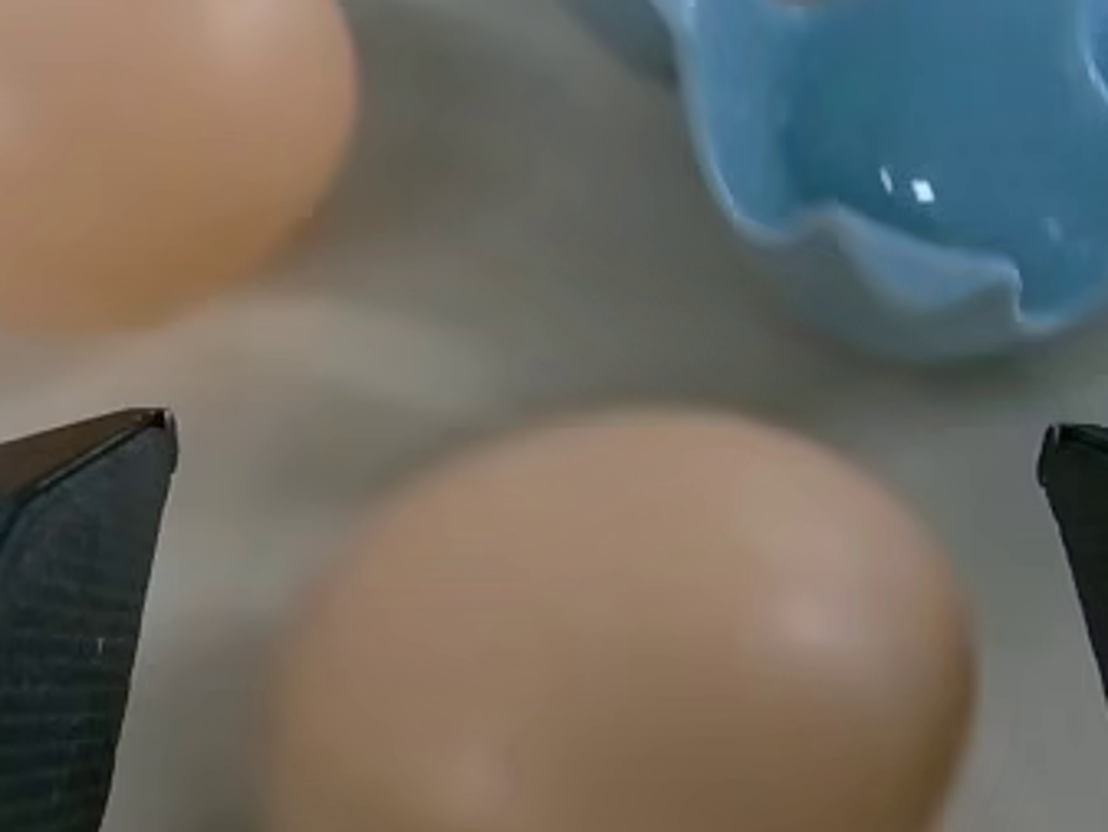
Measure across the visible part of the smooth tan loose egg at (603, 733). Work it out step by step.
Actual size ≈ 4.8 cm
Edges: (267, 733), (968, 733)
Size in pixels = 968 − 267 = 701 px
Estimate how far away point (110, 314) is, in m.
0.126
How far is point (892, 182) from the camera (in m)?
0.143
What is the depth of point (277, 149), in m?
0.124
